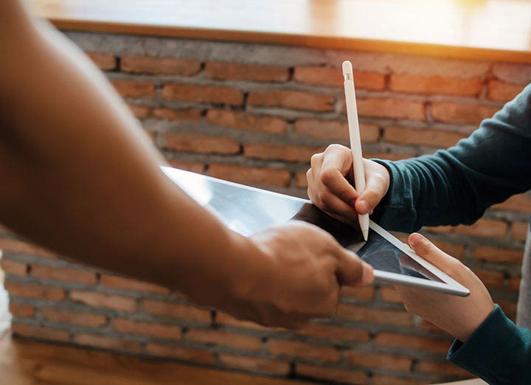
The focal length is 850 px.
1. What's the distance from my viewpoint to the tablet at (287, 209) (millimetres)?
approx. 787 millimetres
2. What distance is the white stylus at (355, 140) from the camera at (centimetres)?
approx. 81.2 centimetres
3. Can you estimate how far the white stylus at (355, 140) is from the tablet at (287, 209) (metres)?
approx. 0.095 metres
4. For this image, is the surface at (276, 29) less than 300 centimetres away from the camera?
yes
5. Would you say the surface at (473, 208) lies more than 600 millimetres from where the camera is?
yes
